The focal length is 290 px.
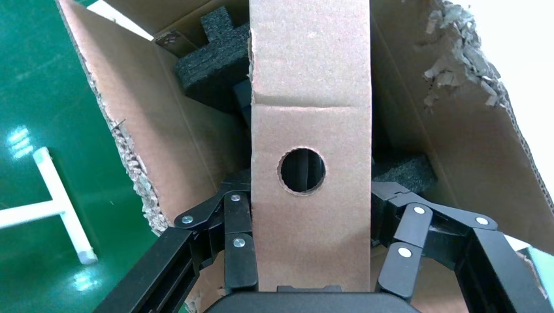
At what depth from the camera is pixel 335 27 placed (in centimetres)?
11.9

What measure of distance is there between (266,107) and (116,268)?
1381 mm

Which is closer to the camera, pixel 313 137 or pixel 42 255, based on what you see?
pixel 313 137

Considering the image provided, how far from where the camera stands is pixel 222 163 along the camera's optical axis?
0.436 meters

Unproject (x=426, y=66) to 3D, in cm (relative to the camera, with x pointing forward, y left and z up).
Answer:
(27.4, -14.4, 9.1)

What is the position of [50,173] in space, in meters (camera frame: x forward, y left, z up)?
(1.170, 0.944, -0.055)

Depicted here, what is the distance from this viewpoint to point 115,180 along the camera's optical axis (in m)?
1.174

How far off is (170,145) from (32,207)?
106.7 centimetres

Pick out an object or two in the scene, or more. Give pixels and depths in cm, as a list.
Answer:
- box (309, 98): 12.2 cm

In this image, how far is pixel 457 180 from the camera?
1.035ft

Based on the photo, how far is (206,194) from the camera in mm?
350

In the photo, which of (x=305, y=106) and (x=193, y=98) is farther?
(x=193, y=98)

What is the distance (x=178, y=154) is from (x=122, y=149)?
0.081 meters

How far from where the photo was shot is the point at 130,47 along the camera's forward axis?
12.86 inches

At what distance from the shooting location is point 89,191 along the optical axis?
1193mm

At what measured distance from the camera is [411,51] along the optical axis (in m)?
0.289

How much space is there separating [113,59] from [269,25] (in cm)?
23.7

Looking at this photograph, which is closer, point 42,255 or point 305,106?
point 305,106
